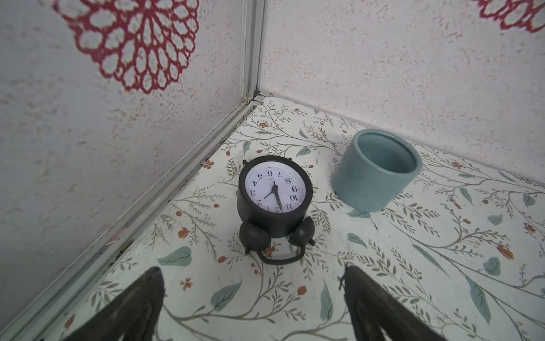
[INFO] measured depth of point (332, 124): 38.2 cm
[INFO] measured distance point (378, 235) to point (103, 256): 31.7 cm
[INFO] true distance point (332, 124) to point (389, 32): 16.3 cm
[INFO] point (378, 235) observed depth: 23.3 cm
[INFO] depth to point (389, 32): 32.4 cm
